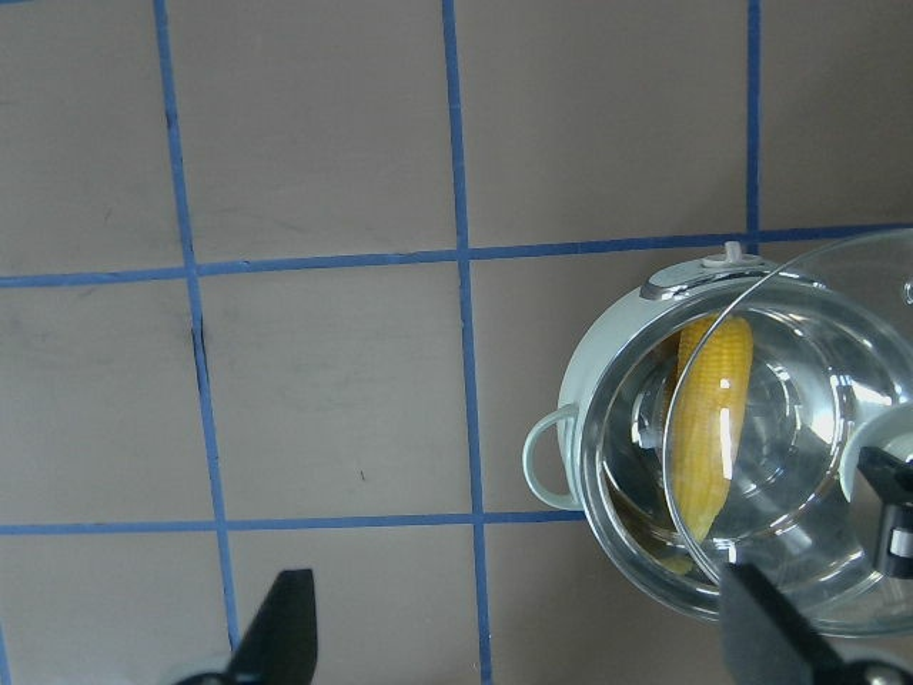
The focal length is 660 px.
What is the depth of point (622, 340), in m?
0.436
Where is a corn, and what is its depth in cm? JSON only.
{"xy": [708, 417], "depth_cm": 47.6}
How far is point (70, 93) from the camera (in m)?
0.563
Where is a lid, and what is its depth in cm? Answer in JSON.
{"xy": [788, 438], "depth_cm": 52.7}
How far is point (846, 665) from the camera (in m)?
0.108
